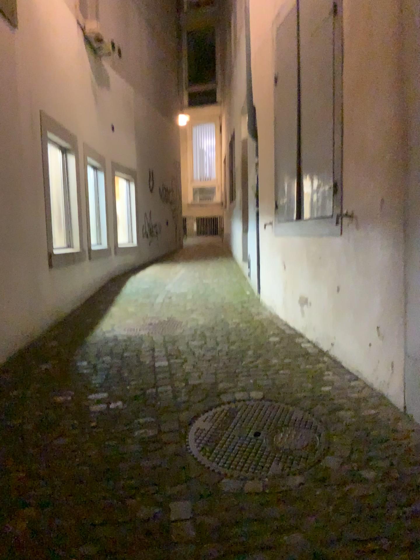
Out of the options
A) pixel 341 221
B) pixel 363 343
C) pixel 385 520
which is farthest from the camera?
pixel 341 221

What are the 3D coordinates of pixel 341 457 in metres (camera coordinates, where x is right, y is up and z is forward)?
(0.61, -0.85, 2.13)

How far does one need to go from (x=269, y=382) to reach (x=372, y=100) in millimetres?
1799

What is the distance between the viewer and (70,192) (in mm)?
4832

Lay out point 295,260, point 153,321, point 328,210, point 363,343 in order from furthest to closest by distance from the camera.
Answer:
point 153,321
point 295,260
point 328,210
point 363,343

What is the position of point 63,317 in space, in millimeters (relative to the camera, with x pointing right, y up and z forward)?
(-1479, -440, 4688)

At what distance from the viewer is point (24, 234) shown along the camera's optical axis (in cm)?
375

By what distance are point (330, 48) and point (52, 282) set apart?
3091 millimetres

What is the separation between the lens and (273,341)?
12.5 ft

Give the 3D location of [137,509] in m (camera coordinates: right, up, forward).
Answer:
(-0.28, -0.94, 1.83)

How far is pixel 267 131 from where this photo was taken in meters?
4.75

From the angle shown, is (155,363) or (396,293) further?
(155,363)

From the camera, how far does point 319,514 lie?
5.77 feet

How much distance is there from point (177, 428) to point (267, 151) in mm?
3238

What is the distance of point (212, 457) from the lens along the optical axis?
217 centimetres

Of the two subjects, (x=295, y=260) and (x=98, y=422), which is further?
(x=295, y=260)

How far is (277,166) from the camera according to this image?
442cm

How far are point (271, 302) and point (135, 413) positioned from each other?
2500mm

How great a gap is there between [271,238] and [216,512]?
3.30 metres

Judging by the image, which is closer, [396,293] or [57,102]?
[396,293]

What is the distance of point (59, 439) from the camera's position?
7.75ft

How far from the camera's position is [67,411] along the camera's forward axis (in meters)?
2.68

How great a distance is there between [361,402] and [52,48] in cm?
424
